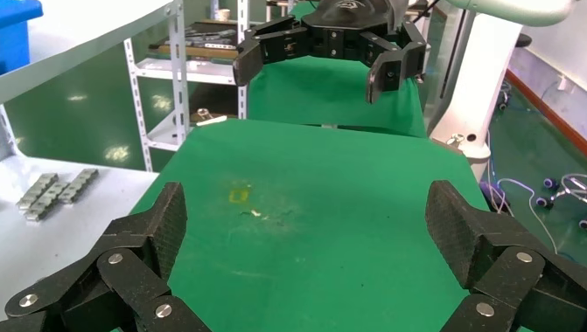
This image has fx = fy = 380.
1. Report the depth value at pixel 338,280. Give it in m.
approximately 0.50 m
2. How far from the camera would you say pixel 196,36 is, in m?
approximately 1.52 m
3. I'm trying to tell which is farther from the camera, pixel 513,114 or pixel 18,127.
pixel 513,114
4. When you look at this picture and think about how far things are from the camera, which would you say is nearer, pixel 253,107 or pixel 475,64?
pixel 253,107
5. Work out how far pixel 58,117 is from the camera's viewpoint. Give it in m.
approximately 2.32 m
